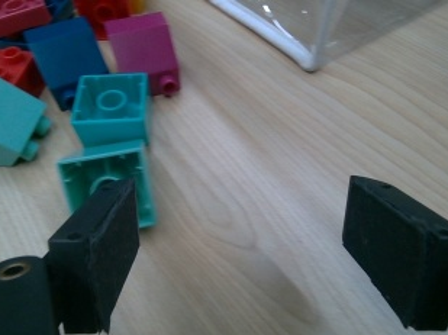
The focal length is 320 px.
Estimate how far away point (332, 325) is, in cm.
11.6
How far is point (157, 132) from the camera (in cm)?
16.4
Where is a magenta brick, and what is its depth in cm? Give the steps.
Position in the image: (138, 34)
Edge pixels: (116, 64), (172, 49)
Apparent size = √((172 - 116)² + (64 - 49)²) = 58 px
Physical size ≈ 3.0 cm
Distance from the camera = focal length · physical size / apparent size = 320 · 3.0 / 58 = 16.6 cm
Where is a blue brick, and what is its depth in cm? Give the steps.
Position in the image: (64, 47)
Edge pixels: (40, 73), (97, 47)
Apparent size = √((97 - 40)² + (73 - 47)²) = 63 px
Physical size ≈ 3.1 cm
Distance from the camera = focal length · physical size / apparent size = 320 · 3.1 / 63 = 15.7 cm
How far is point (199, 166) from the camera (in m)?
0.153
